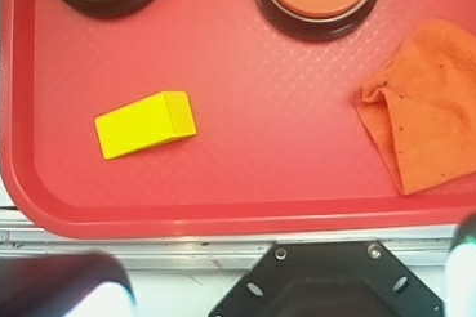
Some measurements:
the block grip opening - 0.031 meters.
the block longest visible dimension - 0.064 meters.
